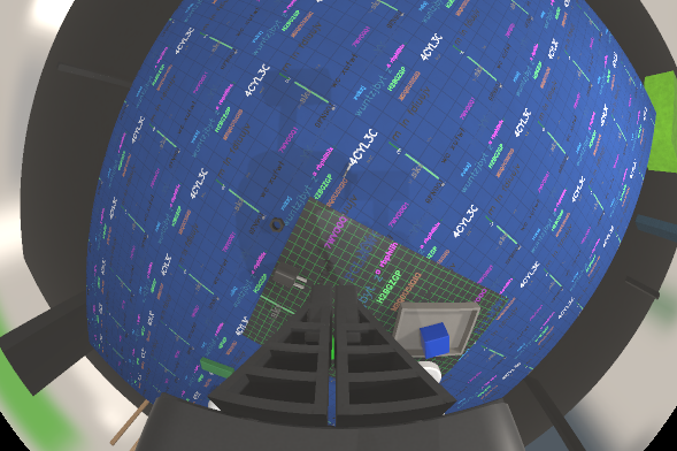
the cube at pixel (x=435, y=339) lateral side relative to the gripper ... right
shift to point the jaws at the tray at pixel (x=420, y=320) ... right 0.140 m and down 0.257 m
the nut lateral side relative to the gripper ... left
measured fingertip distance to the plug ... 0.262 m
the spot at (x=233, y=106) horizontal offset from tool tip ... left 0.158 m
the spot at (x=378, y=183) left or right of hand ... right
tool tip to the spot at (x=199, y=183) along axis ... 0.274 m
